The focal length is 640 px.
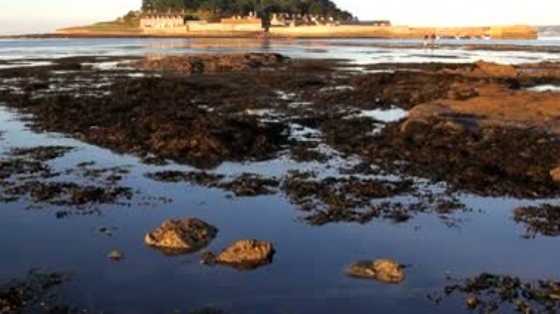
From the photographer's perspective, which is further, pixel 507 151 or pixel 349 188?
pixel 507 151

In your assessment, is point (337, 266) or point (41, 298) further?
point (337, 266)

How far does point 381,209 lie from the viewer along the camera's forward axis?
15030 millimetres

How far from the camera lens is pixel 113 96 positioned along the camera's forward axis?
3397cm

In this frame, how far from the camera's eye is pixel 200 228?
1275 cm

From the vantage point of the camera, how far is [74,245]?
39.8ft

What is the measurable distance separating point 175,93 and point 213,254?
80.3ft

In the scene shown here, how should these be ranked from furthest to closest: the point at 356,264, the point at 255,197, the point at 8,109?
the point at 8,109 → the point at 255,197 → the point at 356,264

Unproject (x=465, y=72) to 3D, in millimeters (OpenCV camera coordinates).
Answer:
(13411, -6164, 47751)

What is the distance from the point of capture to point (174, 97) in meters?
33.8

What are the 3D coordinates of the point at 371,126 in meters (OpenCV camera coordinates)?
(3.61, -1.21, 25.96)

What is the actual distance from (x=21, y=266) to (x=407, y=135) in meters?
15.3

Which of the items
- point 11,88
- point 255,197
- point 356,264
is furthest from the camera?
point 11,88

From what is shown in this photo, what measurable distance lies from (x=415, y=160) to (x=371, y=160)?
1311 mm

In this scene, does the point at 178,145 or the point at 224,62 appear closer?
the point at 178,145

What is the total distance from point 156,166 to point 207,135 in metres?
2.96

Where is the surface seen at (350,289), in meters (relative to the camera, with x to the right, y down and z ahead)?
(1.12, 2.14, 10.53)

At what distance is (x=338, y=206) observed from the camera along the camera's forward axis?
15.2 metres

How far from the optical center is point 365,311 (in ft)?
31.7

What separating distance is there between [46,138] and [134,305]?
49.5ft

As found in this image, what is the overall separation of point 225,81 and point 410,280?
36.6 m

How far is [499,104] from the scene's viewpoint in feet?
97.6

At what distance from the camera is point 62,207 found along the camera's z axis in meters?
14.5
